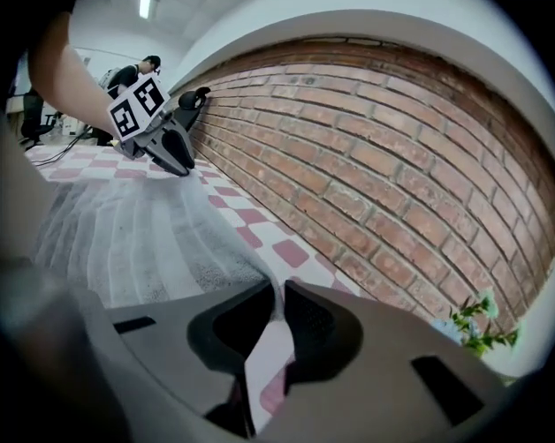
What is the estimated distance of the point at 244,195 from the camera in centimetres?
43.8

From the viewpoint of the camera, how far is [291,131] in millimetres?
352

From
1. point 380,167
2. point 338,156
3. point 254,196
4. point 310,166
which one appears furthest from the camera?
point 254,196

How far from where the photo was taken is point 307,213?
1.143 ft

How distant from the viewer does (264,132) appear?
40.7 centimetres

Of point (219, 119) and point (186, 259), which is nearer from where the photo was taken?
point (186, 259)

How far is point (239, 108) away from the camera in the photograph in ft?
1.579

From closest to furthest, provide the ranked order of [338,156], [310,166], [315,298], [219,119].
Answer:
[315,298] → [338,156] → [310,166] → [219,119]

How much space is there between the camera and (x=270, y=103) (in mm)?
384

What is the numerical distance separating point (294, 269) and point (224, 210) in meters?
0.202

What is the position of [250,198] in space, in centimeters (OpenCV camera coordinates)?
(-9.2, -8.0, 44.4)

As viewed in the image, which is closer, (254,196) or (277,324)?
(277,324)

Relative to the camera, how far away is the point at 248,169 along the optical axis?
45.9 centimetres

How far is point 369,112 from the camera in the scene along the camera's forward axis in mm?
226

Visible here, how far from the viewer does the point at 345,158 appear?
0.913 ft

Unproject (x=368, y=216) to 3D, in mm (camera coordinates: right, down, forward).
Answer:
(205, -9, 263)

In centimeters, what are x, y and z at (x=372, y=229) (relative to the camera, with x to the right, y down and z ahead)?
(21.2, 1.8, 26.1)

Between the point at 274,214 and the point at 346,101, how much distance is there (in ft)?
1.266

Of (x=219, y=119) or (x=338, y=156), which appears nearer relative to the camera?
(x=338, y=156)

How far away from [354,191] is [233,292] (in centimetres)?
30.8

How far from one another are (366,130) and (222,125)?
2.101 ft

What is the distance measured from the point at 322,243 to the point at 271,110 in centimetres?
47.0

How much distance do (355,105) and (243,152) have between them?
1.330 ft
